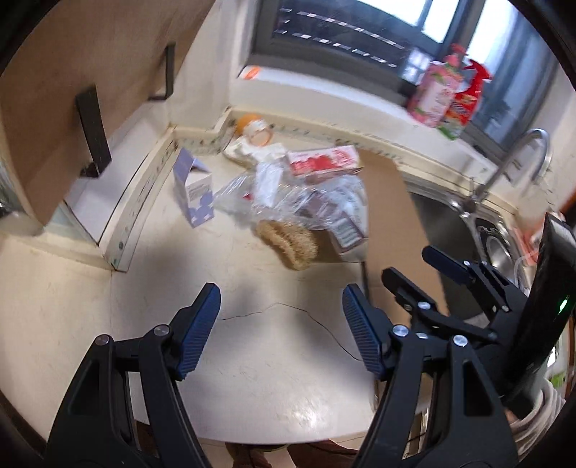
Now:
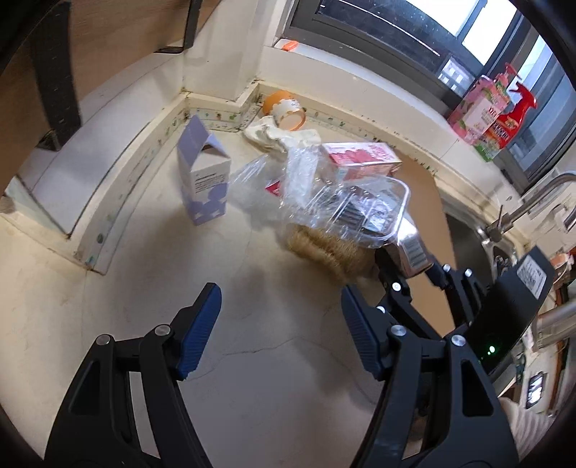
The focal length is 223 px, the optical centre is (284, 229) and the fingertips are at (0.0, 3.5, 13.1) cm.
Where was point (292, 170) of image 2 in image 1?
[260, 179]
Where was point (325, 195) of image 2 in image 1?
[291, 197]
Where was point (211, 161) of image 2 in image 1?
[198, 177]
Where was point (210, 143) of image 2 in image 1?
[195, 164]
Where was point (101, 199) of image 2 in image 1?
[119, 216]
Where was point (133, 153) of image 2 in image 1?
[139, 179]
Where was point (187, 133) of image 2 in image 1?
[179, 160]
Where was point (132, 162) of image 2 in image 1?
[139, 187]
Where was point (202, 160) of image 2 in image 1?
[191, 177]
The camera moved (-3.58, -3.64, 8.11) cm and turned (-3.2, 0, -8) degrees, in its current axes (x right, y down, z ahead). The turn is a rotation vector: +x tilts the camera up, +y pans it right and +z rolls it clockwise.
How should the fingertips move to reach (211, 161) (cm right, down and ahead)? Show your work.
In image 1: (198, 177)
Lens distortion: small
Corrected for the turn = (198, 177) rotated by (3.2, 0, 8) degrees = (206, 152)
Parallax in y = 152 - 161 = -9 px, too small to triangulate
Depth by eye: about 18.8 cm
Right of the camera: about -6.6 cm
Down from the camera: about -6.2 cm
Offset = (right, down, depth) - fingertips = (-6.6, -6.2, 18.8) - (0.0, 3.5, 13.1) = (-6.6, -9.7, 5.7) cm
Between the fingers? no
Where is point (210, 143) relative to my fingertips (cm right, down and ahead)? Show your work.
In image 1: (195, 164)
Lens distortion: small
Corrected for the turn = (195, 164) rotated by (3.2, 0, 8) degrees = (204, 138)
Parallax in x = 204 - 210 = -6 px, too small to triangulate
Depth by eye: about 17.9 cm
Right of the camera: about -6.5 cm
Down from the camera: about -7.6 cm
Offset = (right, down, depth) - fingertips = (-6.5, -7.6, 17.9) - (0.0, 3.5, 13.1) = (-6.5, -11.1, 4.8) cm
Between the fingers? no
